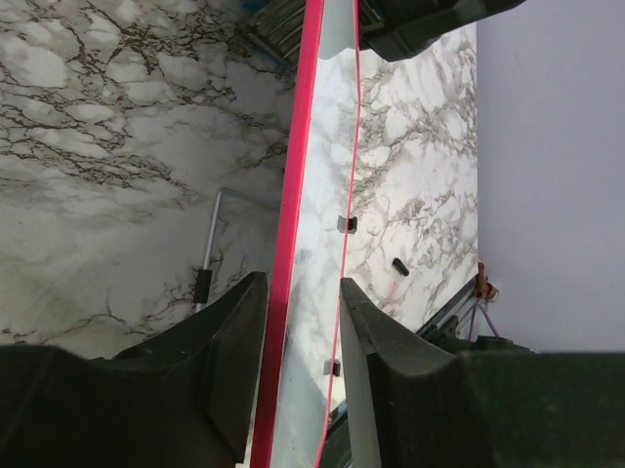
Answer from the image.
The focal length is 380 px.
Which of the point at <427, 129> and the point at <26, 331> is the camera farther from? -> It's the point at <427, 129>.
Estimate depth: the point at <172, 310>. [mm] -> Looks like 280 mm.
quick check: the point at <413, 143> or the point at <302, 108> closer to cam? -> the point at <302, 108>
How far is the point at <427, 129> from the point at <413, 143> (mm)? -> Straight line: 59 mm.
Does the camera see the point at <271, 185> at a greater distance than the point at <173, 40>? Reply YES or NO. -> YES
